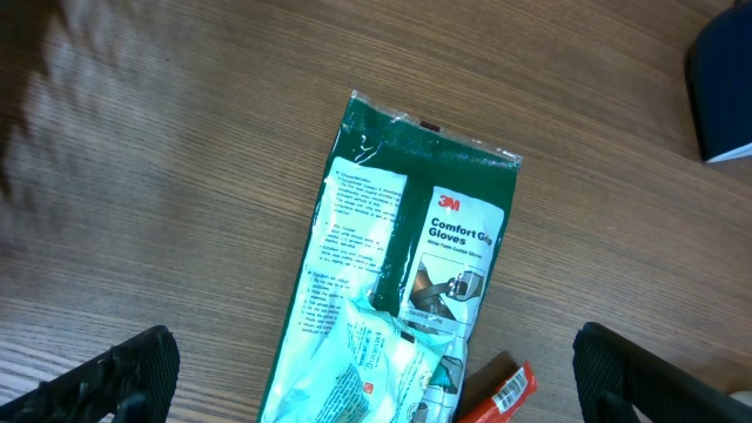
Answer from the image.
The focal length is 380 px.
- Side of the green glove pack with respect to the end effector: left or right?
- right
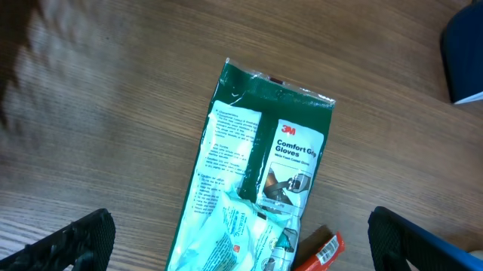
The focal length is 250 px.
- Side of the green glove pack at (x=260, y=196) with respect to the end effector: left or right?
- right
